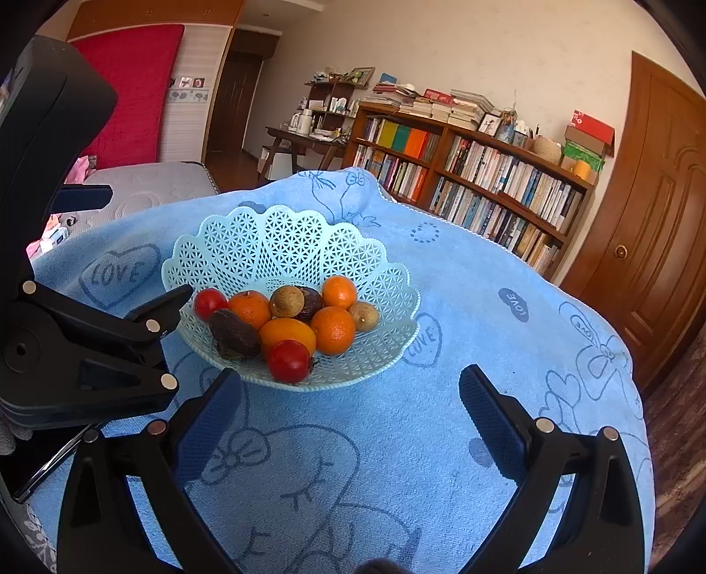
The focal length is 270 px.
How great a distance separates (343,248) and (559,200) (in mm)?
1152

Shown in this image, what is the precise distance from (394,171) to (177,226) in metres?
1.65

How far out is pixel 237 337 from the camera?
163 millimetres

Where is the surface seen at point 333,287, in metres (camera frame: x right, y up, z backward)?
(-0.015, 0.003, -0.243)

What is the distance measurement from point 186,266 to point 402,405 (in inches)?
8.40

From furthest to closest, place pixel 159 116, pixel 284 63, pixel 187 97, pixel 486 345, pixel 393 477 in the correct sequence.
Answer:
pixel 284 63, pixel 187 97, pixel 159 116, pixel 486 345, pixel 393 477

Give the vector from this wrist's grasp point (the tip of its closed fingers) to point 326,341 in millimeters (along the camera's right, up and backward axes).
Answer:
(-20, -3, -80)

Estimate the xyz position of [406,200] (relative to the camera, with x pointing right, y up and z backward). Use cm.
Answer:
(33.9, 54.5, -155.4)

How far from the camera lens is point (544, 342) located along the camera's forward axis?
315mm

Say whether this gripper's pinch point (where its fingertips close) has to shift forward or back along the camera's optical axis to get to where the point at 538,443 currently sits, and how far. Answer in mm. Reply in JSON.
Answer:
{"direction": "back", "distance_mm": 73}

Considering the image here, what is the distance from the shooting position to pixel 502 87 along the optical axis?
40.63 inches

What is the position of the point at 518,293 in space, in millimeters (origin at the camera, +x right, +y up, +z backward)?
(296, -5, -413)

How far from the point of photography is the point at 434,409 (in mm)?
204

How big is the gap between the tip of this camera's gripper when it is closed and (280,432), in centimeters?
7.9

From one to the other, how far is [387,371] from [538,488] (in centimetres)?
18.5

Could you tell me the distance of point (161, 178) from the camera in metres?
1.42

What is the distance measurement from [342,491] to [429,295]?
25.2 centimetres

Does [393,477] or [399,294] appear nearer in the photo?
[393,477]

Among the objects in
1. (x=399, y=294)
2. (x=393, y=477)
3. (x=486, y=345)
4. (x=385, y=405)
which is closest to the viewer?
(x=393, y=477)

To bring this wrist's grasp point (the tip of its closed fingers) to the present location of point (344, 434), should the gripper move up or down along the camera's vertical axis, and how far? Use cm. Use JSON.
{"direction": "down", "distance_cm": 6.2}

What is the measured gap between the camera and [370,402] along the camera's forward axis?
19.6cm

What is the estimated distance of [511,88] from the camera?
3.237 feet

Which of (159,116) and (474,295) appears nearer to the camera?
(474,295)

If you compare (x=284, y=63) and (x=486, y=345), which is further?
(x=284, y=63)

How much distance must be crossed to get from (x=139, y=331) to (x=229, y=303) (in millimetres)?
111

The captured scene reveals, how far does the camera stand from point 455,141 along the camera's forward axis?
1.25 meters

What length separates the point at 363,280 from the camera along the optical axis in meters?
0.28
